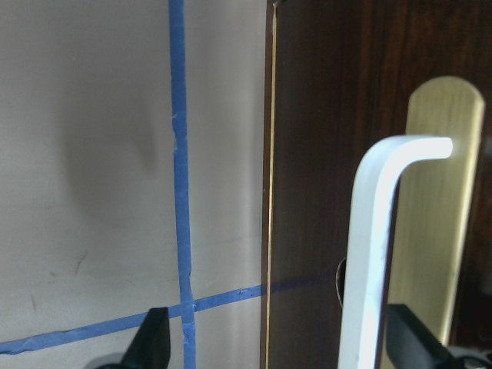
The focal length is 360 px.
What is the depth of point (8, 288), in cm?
22.4
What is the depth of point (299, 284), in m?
0.243
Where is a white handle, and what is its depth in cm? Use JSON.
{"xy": [385, 161], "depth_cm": 11.8}
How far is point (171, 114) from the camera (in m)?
0.242
